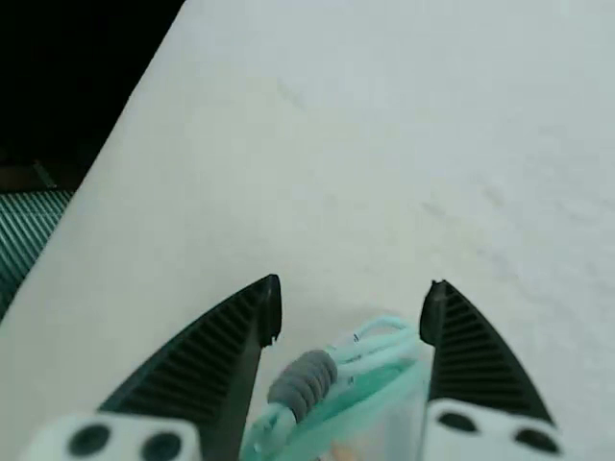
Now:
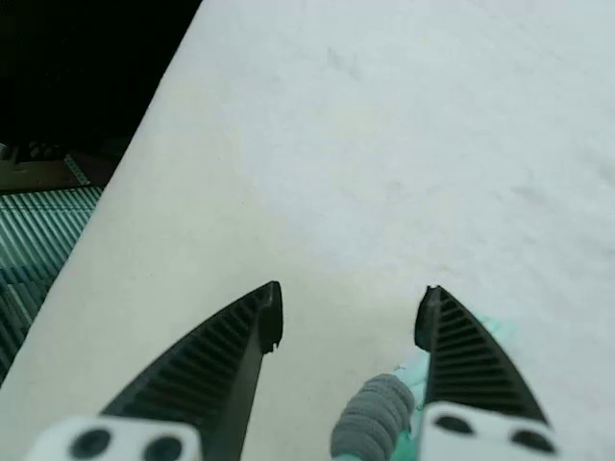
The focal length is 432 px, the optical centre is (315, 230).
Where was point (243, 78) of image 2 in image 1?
[203, 110]
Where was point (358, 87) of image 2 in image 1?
[300, 125]
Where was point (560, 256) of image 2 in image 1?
[454, 268]
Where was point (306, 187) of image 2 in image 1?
[255, 207]
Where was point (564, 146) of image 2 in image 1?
[456, 180]
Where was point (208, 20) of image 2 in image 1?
[173, 59]
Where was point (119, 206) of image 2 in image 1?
[87, 219]
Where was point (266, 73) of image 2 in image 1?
[223, 108]
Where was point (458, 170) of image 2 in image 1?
[378, 196]
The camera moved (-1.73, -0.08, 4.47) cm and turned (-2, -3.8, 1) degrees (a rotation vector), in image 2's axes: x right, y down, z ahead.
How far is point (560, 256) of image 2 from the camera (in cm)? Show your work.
Match in image 1: (454, 268)
Lens distortion: small
Corrected for the turn = (454, 268) rotated by (2, 3.8, -1) degrees = (487, 251)
Shift in x = 487 - 560 = -73 px
Pixels from centre = 487 - 315 = 172 px
Depth = (focal length × move right - pixels from centre × move ahead) / shift = (432 × (-1.73) - 172 × 4.47) / (-73) = (-747.36 - 768.84) / (-73) = -1516.2 / (-73) = 20.8 cm
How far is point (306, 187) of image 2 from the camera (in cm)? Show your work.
Match in image 1: (255, 207)
Lens distortion: small
Corrected for the turn = (255, 207) rotated by (2, 3.8, -1) degrees = (283, 193)
Shift in x = 283 - 306 = -23 px
Pixels from centre = 283 - 315 = -32 px
Depth = (focal length × move right - pixels from centre × move ahead) / shift = (432 × (-1.73) - (-32) × 4.47) / (-23) = (-747.36 - (-143.04)) / (-23) = -604.32 / (-23) = 26.3 cm
